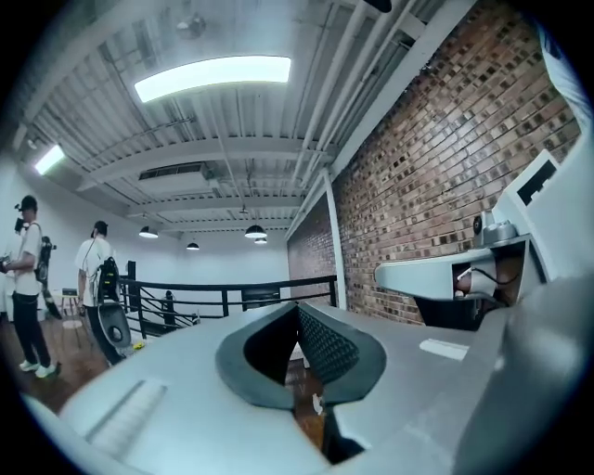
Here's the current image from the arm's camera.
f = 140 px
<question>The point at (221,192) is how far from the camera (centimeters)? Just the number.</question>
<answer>319.7</answer>
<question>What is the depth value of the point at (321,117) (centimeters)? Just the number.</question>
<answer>154.4</answer>
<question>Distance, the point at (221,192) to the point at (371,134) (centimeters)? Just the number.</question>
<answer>335.2</answer>
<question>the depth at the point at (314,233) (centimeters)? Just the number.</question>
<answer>308.5</answer>
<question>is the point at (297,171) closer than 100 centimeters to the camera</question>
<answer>No.</answer>
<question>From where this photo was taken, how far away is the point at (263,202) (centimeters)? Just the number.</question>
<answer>359.5</answer>
